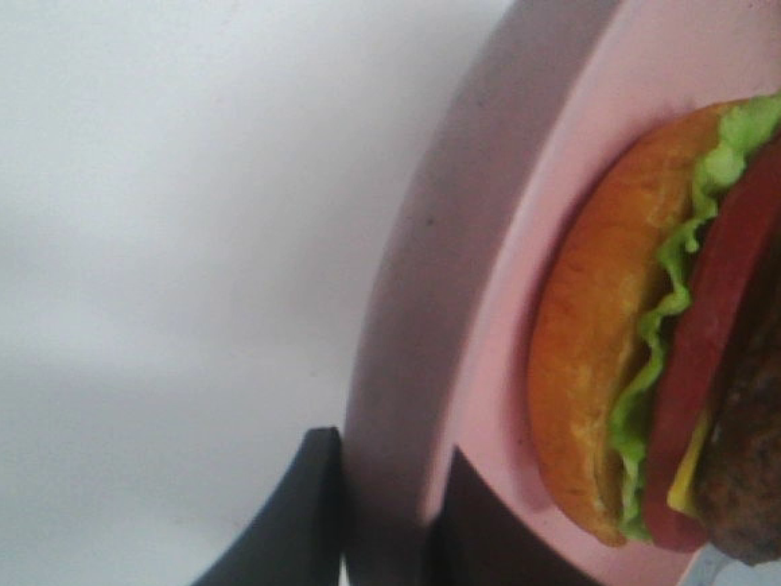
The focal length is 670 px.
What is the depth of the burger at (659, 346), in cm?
14.6
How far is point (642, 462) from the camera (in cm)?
14.2
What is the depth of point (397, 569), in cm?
8.9
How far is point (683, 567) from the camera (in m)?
0.202
